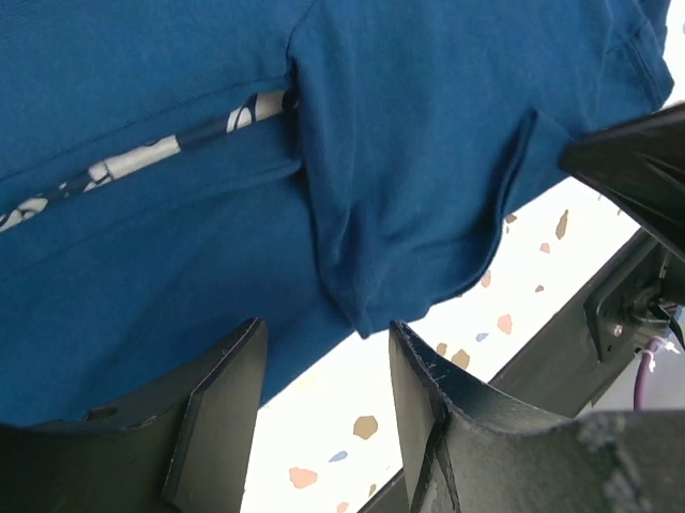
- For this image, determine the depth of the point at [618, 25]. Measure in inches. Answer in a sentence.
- The z-distance from the camera to the point at [618, 25] is 8.9 inches.
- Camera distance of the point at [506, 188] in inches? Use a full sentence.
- The distance from the camera to the point at [506, 188] comes out to 7.7 inches.
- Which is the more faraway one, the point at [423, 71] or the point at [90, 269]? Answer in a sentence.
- Of the point at [423, 71] and the point at [90, 269], the more distant from the viewpoint is the point at [423, 71].
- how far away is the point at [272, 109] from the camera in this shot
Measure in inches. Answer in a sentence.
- Relative to the camera, the point at [272, 109] sits at a depth of 5.8 inches.
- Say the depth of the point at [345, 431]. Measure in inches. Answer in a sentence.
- The picture puts the point at [345, 431] at a depth of 8.5 inches.
